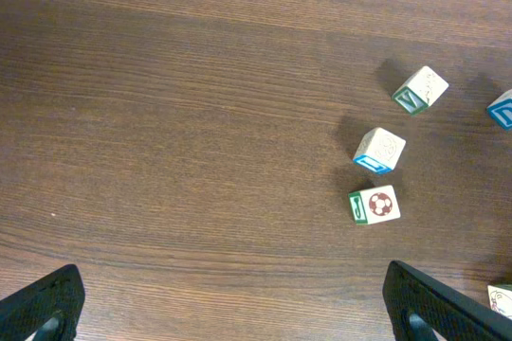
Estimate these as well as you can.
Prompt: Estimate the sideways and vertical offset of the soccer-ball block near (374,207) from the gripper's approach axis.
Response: right by 12.4 cm, down by 7.7 cm

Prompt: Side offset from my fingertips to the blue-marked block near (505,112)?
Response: right by 27.2 cm

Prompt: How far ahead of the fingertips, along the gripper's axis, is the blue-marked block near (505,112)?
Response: about 23.1 cm

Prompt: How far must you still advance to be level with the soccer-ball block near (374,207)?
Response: about 16.0 cm

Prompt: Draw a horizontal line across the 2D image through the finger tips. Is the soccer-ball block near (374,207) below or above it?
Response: above

